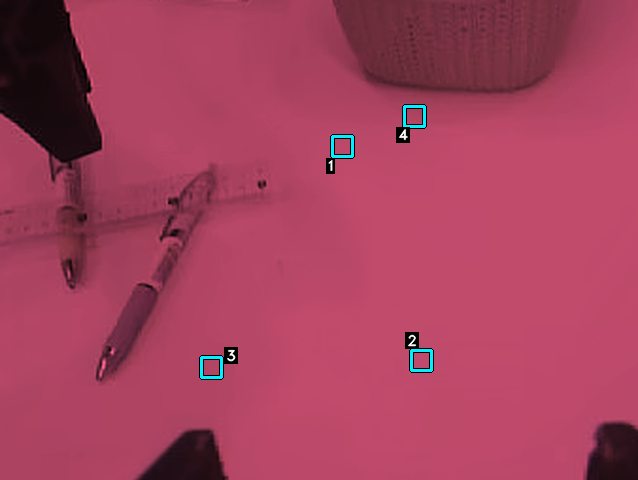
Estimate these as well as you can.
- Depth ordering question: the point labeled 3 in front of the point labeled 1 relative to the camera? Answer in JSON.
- {"value": true}
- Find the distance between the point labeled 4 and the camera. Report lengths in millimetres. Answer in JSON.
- {"value_mm": 561}
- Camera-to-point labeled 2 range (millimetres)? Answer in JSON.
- {"value_mm": 442}
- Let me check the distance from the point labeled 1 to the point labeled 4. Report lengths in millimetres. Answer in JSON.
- {"value_mm": 48}
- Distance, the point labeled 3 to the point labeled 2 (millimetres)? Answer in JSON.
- {"value_mm": 103}
